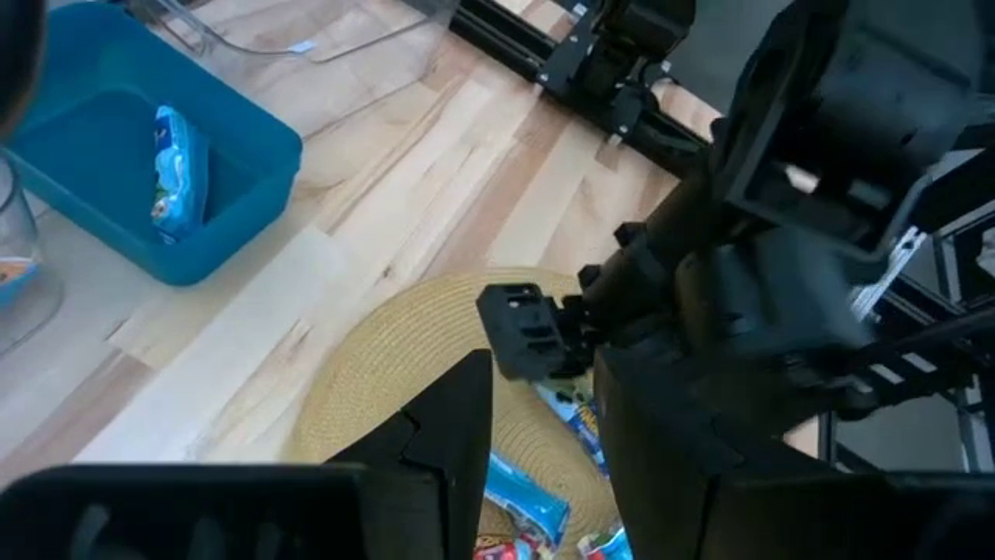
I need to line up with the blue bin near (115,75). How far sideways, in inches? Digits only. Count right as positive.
-12.1
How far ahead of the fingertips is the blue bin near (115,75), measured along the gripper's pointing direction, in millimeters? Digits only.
317
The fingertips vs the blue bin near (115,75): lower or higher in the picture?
lower
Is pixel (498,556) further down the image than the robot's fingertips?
yes
